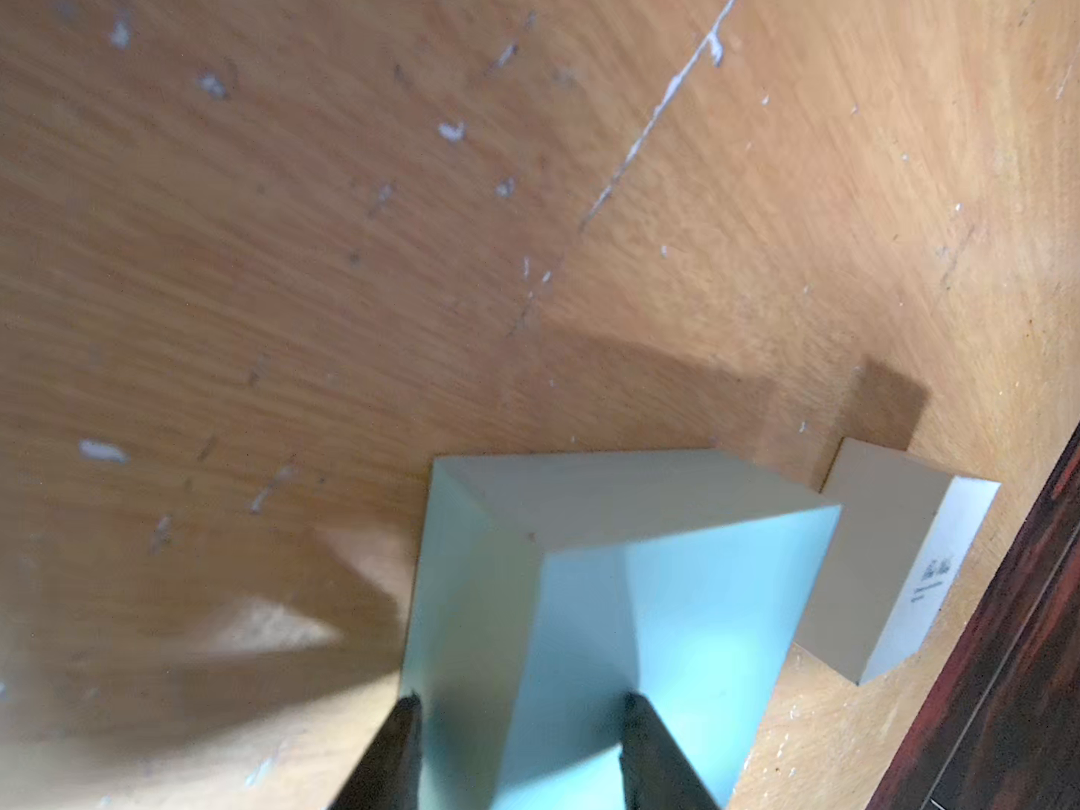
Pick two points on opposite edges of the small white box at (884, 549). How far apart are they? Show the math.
True size: about 8.0 cm
Edge pixels: (835, 668), (922, 460)
Size in the image = sqrt((922 - 835)^2 + (668 - 460)^2) = 225 px
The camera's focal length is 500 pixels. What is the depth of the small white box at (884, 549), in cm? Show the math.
Depth = focal length * true size / size in the image = 500 * 8.0 / 225 = 17.8 cm
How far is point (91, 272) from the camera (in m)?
0.059
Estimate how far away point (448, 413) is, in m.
0.093
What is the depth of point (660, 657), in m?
0.093
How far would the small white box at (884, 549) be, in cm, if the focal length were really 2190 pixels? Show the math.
Depth = focal length * true size / size in the image = 2190 * 8.0 / 225 = 77.9 cm
